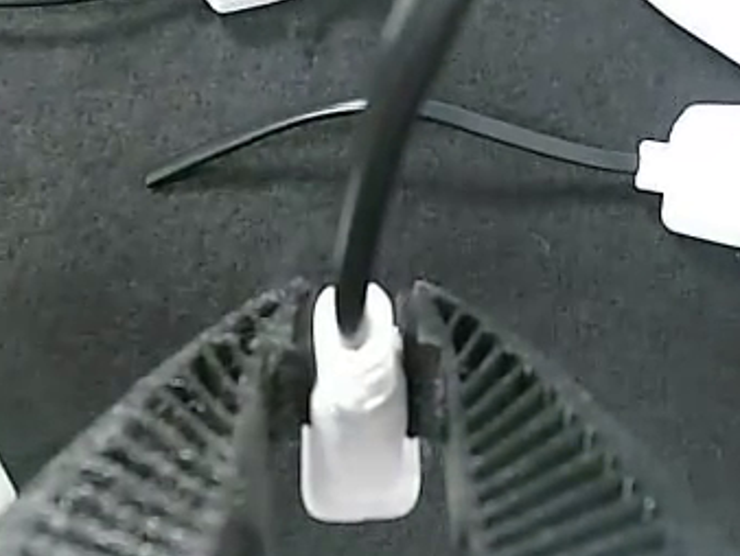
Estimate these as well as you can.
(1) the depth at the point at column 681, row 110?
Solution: About 0.240 meters.
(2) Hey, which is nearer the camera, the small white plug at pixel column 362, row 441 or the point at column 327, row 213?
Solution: The small white plug at pixel column 362, row 441.
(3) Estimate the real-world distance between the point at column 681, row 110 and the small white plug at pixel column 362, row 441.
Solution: About 0.150 meters.
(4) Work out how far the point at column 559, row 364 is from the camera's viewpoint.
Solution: About 0.231 meters.
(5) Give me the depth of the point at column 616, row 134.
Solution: About 0.241 meters.
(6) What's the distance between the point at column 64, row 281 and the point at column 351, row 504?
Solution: About 0.140 meters.
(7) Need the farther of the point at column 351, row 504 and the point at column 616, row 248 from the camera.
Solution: The point at column 616, row 248.
